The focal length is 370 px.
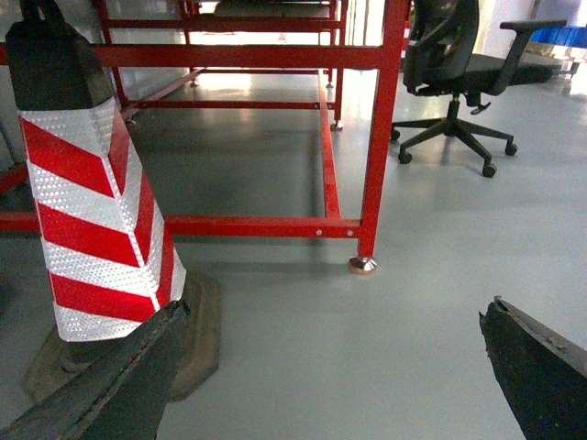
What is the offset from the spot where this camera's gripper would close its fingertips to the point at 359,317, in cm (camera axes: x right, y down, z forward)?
(13.6, 19.3, 78.2)

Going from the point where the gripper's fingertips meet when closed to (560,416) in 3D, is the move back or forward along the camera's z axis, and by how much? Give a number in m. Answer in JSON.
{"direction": "back", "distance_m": 0.029}

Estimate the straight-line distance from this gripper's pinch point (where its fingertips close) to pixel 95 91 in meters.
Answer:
0.60

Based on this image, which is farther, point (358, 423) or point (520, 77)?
point (520, 77)

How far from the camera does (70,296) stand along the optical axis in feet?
2.13

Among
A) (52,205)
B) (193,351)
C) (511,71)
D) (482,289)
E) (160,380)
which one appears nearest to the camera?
(160,380)

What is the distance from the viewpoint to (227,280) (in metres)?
0.99

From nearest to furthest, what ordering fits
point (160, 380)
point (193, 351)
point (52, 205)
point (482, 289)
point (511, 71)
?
point (160, 380) → point (52, 205) → point (193, 351) → point (482, 289) → point (511, 71)

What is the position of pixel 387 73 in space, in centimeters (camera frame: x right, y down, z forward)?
(18.2, -31.7, 75.1)

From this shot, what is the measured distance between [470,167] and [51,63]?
5.381ft

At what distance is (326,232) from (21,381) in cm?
73.0

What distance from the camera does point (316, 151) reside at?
6.159 feet

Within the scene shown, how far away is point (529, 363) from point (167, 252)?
2.504ft

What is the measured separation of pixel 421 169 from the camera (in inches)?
66.05

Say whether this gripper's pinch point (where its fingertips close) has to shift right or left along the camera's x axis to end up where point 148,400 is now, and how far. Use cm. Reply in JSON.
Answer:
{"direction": "left", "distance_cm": 4.3}

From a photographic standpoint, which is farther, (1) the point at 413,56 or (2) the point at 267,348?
(1) the point at 413,56

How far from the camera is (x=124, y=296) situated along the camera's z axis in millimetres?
665

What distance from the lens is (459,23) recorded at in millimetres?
1400

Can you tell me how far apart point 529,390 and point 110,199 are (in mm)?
628

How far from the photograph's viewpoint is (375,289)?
3.181 feet

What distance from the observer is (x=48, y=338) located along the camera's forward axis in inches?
30.75

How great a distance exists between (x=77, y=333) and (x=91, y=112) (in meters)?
0.41

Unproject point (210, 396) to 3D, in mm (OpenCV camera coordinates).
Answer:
(-170, 324, 705)

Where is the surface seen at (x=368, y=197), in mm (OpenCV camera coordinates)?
(172, -76, 915)

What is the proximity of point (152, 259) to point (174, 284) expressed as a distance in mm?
109

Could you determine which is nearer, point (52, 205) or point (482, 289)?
point (52, 205)

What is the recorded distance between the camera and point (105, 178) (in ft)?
1.90
